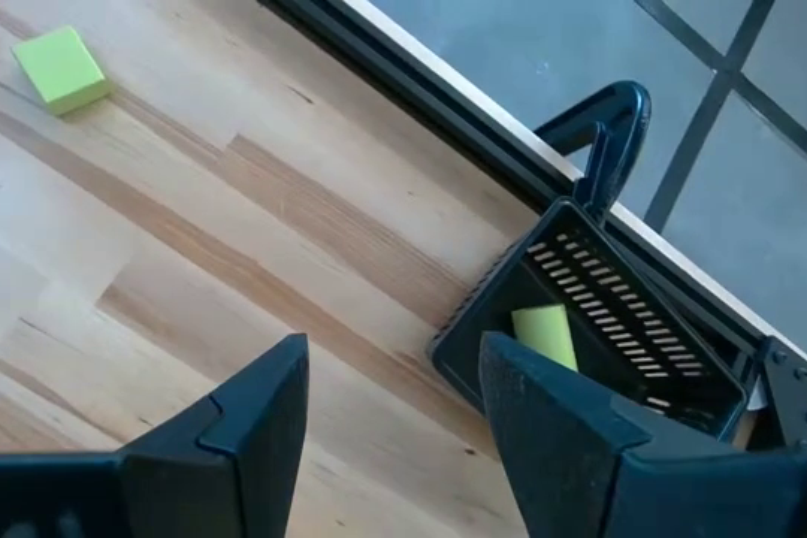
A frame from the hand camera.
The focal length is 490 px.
Q: Lining up with the green cube at (63, 70) — what's the left/right and up/down move for the gripper? [cm]
A: The lateral and vertical move bringing the gripper in line with the green cube at (63, 70) is 14.9 centimetres left and 6.5 centimetres up.
Q: my fingertips and the black basket at (601, 323), less than 30 centimetres apart?
A: yes
Q: find the forward offset of the green cube at (63, 70) from the fingertips along the gripper's axis
[cm]
A: Depth-wise, along the approach, the green cube at (63, 70) lies in front of the fingers by 15.1 centimetres.
